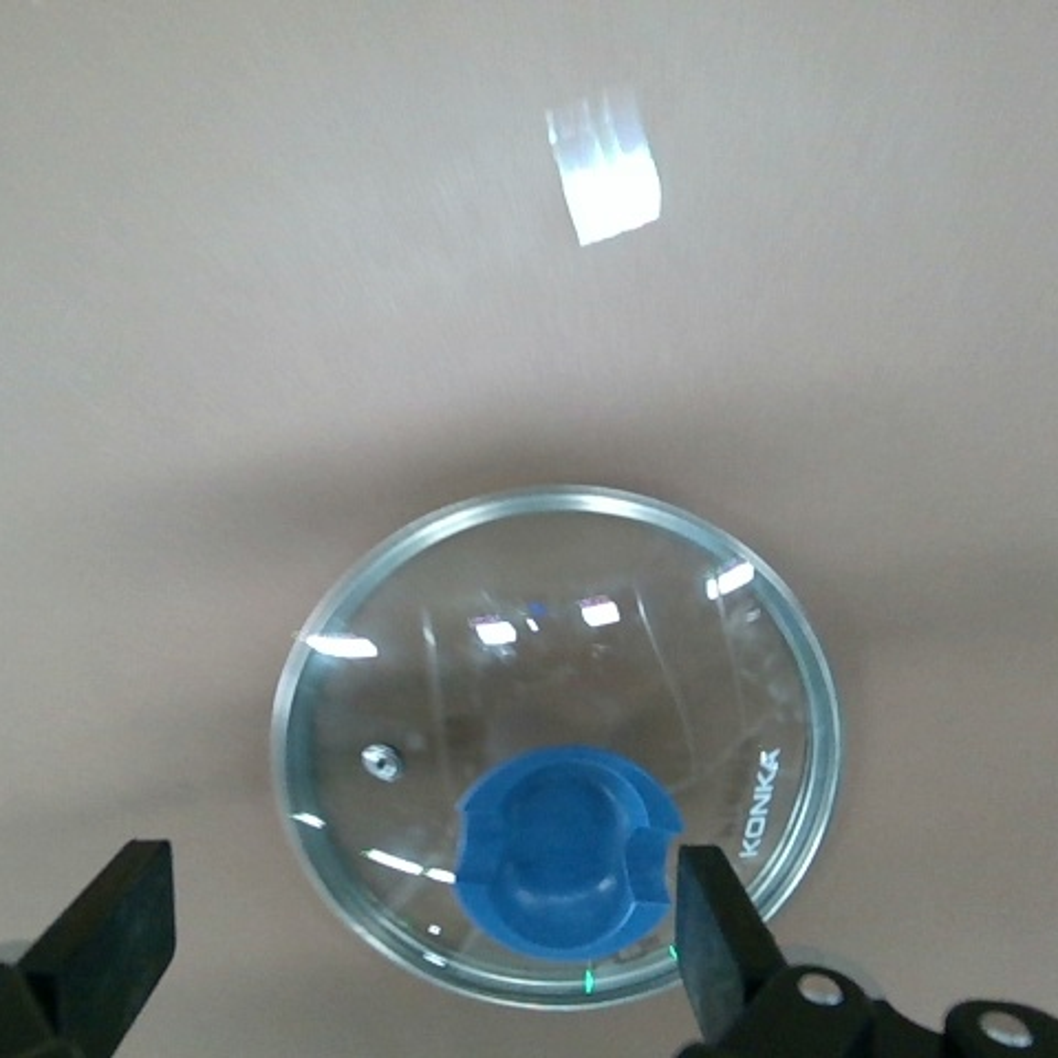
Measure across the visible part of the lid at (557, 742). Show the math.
Actual size ≈ 17.0 cm
Edges: (331, 902), (782, 584)
Size in pixels = √((782 - 331)² + (902 - 584)²) = 552 px
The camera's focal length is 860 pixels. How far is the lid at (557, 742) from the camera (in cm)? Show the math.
Distance = focal length × actual size / size in pixels = 860 × 17.0 / 552 = 26.5 cm
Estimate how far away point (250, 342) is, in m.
0.236
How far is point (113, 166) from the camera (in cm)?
22.6
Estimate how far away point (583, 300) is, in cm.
23.2
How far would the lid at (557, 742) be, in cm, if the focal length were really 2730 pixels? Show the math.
Distance = focal length × actual size / size in pixels = 2730 × 17.0 / 552 = 84.1 cm
